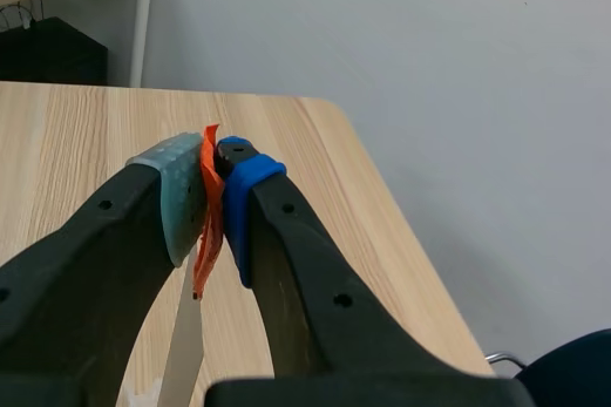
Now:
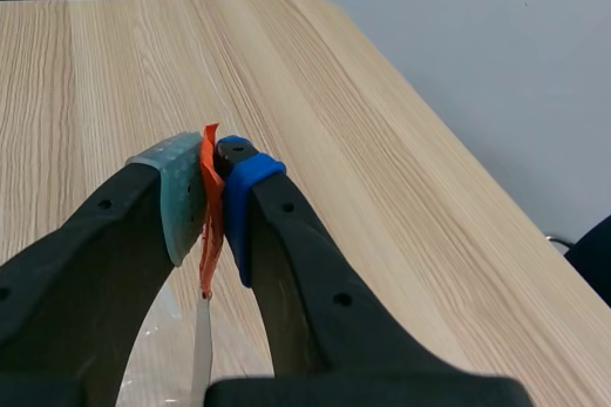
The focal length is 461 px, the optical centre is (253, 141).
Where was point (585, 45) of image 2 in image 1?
[564, 168]
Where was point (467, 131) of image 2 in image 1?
[452, 226]
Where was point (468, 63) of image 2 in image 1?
[458, 167]
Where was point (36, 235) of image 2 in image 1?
hidden
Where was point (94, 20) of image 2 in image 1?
[128, 110]
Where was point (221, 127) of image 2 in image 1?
hidden
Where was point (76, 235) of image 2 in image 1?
on the gripper
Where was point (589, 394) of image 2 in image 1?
out of view
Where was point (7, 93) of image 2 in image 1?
[49, 179]
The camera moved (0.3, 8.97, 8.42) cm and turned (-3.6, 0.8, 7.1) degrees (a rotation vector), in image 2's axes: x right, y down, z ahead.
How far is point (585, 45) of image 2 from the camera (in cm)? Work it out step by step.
Same point in image 1: (564, 168)
Lens distortion: too large to triangulate
Estimated depth ~ 76.0 cm
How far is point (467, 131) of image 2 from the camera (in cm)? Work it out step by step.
Same point in image 1: (452, 226)
Lens distortion: small
Corrected for the turn = (452, 226) rotated by (3.6, -0.8, -7.1) degrees = (450, 172)
Parallax in y = 172 - 131 = 41 px
Pixels from centre = 172 - 141 = 31 px
Depth = (focal length * move down - pixels from centre * move ahead) / parallax = (461 * 8.97 - 31 * 8.42) / 41 = (4135.17 - 261.02) / 41 = 3874.15 / 41 = 94.5 cm
